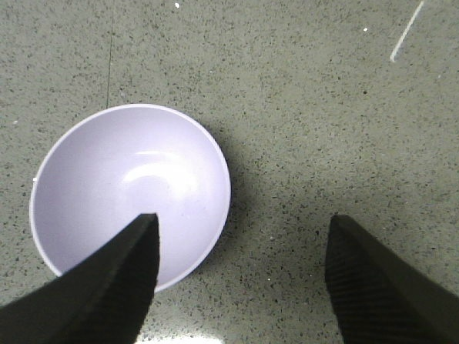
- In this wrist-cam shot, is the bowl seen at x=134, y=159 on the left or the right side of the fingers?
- left
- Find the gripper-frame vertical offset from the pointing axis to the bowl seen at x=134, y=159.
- down: 4.8 cm
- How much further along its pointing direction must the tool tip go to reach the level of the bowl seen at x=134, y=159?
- 18.1 cm
